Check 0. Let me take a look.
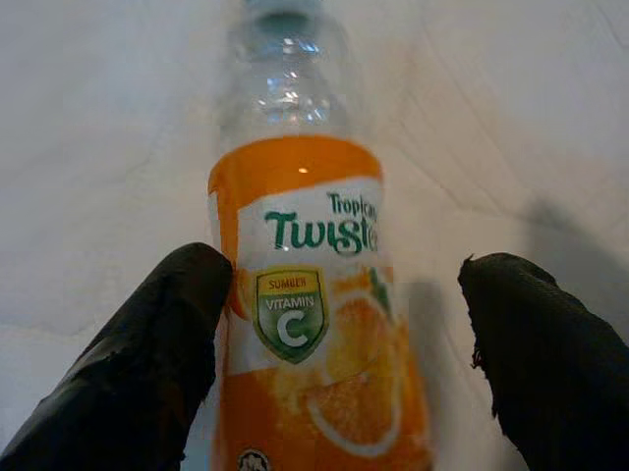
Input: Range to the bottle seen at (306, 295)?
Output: approximately 10.4 centimeters
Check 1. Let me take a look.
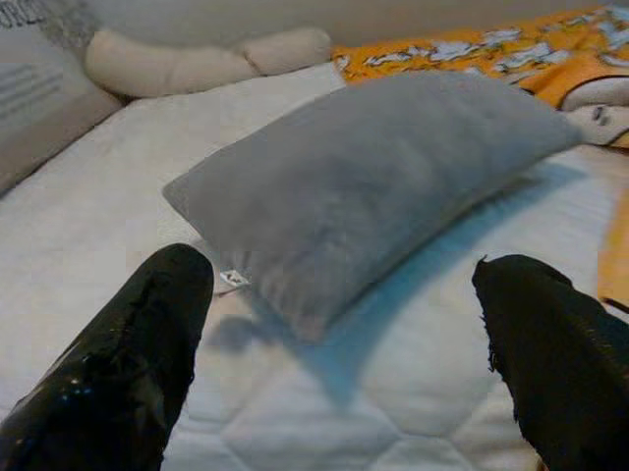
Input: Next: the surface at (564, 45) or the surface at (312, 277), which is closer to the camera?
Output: the surface at (312, 277)
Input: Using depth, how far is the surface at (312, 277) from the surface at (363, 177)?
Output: approximately 8.5 centimeters
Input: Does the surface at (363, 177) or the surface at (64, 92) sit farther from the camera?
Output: the surface at (64, 92)
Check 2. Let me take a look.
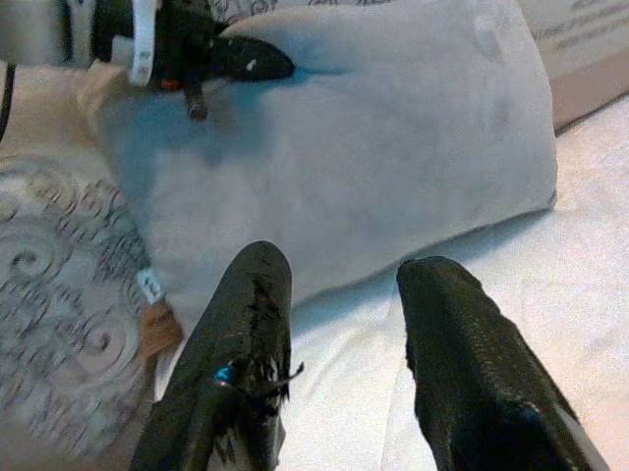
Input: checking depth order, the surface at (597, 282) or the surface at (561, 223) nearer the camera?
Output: the surface at (597, 282)
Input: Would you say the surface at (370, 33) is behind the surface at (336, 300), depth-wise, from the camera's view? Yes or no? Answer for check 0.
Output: yes
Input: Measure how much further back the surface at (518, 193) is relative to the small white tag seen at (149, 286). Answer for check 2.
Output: approximately 5.9 centimeters
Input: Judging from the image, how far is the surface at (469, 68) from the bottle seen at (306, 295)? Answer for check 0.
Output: approximately 16.5 centimeters
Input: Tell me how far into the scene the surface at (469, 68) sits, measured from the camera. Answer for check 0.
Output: approximately 20.6 centimeters
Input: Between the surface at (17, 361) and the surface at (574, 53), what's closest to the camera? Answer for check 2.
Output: the surface at (17, 361)
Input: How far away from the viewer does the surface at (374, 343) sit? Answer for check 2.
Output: approximately 32.8 centimeters
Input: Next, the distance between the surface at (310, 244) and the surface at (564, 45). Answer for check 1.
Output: approximately 98.5 centimeters
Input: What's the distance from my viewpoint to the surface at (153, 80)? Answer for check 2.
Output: approximately 29.1 centimeters
